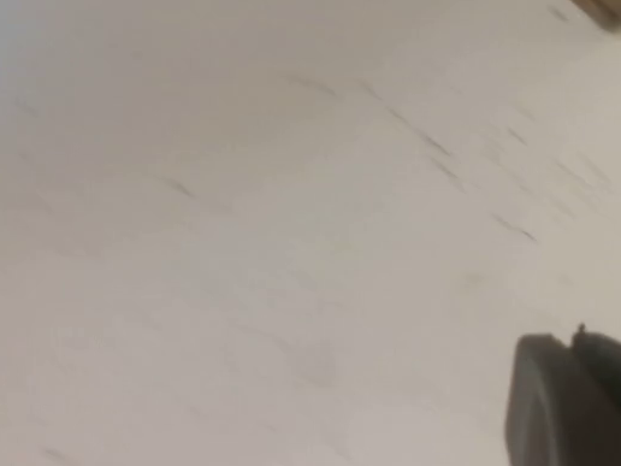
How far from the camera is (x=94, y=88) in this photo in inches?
11.68

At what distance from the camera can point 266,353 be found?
28.0cm

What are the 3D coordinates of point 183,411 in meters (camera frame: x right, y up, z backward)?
(-0.048, -0.067, -0.271)

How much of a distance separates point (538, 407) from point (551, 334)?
0.206 metres

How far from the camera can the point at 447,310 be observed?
29.5cm

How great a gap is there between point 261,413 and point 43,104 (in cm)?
15.1

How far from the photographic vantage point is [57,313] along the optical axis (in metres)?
0.270

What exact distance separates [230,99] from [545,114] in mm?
136

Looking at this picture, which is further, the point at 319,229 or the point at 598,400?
the point at 319,229

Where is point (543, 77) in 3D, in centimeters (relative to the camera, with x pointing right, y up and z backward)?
(10.1, 6.8, -32.5)

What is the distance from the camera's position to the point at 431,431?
0.284 m

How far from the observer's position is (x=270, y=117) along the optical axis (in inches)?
12.01

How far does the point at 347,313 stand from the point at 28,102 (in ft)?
0.502

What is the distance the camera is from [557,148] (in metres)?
0.318

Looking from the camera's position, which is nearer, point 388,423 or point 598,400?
point 598,400

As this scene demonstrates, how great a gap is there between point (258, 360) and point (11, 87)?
0.485 feet

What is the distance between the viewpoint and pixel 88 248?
0.912ft

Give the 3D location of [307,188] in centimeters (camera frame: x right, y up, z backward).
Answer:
(-0.1, 1.8, -29.9)

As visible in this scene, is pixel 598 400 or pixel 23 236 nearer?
pixel 598 400

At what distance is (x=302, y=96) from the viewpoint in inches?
12.18
